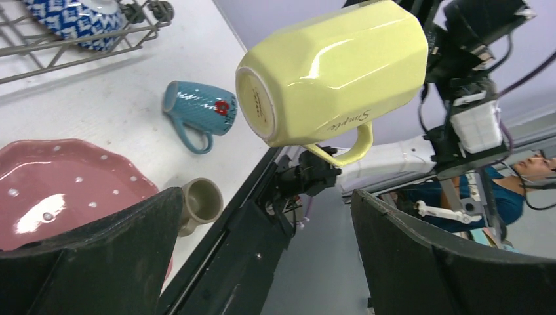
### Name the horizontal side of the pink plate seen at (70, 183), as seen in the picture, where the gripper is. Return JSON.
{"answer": "right"}

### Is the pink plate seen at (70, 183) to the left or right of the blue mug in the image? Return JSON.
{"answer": "left"}

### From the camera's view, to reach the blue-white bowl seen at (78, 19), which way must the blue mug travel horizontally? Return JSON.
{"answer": "left"}

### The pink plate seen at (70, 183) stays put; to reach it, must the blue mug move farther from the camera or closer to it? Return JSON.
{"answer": "closer"}

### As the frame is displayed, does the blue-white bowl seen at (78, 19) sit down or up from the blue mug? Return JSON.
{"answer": "up"}

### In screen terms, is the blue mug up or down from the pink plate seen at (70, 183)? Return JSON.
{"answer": "up"}

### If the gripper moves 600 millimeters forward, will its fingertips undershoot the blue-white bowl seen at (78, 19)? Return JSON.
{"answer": false}

